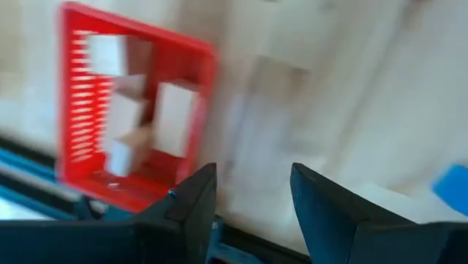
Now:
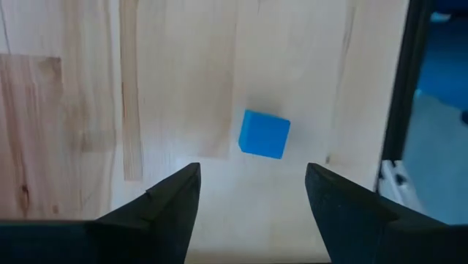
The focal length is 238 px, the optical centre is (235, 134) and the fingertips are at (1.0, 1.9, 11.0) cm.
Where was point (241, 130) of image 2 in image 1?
[438, 183]
